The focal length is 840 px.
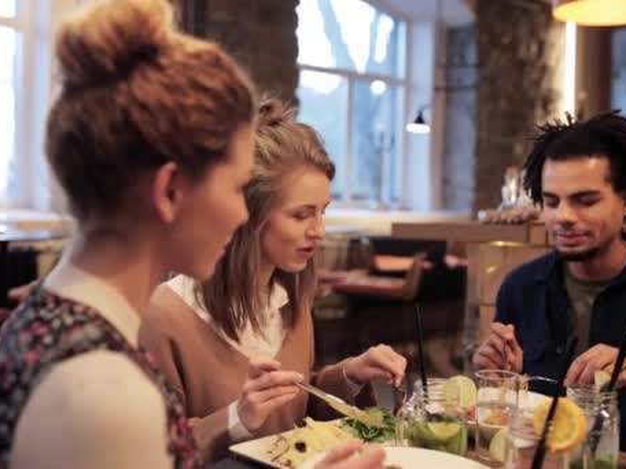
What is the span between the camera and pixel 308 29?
7.13m

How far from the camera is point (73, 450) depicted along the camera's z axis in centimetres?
74

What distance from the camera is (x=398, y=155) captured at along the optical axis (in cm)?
825

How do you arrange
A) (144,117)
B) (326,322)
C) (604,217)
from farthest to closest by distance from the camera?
(326,322) > (604,217) > (144,117)

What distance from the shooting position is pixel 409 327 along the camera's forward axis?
748 centimetres

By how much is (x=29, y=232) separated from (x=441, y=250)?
11.7ft

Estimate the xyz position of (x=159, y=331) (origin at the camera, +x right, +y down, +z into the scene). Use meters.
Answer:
(-0.32, 0.20, 1.72)

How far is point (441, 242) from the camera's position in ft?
22.2

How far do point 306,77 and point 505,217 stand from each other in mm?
4342

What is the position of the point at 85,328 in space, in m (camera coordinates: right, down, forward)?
(-0.23, 0.09, 0.82)

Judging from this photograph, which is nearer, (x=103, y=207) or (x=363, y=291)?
(x=103, y=207)

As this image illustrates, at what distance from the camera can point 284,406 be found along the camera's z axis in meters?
1.82

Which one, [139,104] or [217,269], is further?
[217,269]

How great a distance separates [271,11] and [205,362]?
483cm

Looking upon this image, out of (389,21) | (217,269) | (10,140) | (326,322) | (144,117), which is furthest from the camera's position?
(389,21)

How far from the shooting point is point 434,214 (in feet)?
26.1

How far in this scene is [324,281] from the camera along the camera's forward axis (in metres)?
6.03

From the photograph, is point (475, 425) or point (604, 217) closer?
point (475, 425)

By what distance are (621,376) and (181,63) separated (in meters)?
1.22

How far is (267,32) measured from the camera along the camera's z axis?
614 centimetres

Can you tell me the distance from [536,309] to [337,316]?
4.25 meters

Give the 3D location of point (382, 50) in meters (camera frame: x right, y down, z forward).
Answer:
(0.66, -1.75, 7.98)

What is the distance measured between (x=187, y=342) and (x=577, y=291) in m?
1.09
